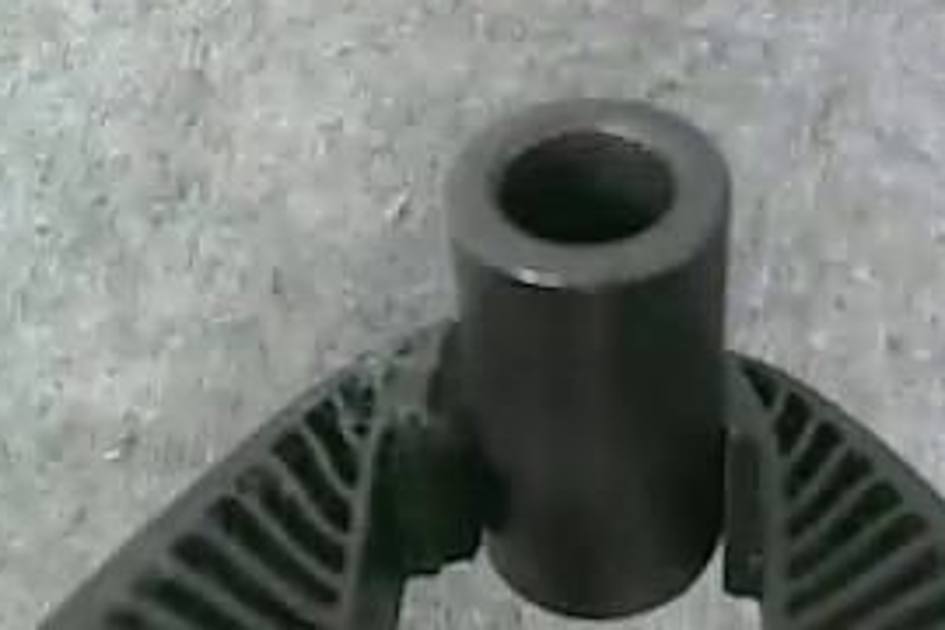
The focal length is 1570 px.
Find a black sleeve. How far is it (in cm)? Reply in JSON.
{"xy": [589, 337], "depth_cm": 11.2}
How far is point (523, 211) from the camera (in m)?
0.12
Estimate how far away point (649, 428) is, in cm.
11.9
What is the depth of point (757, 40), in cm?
32.5
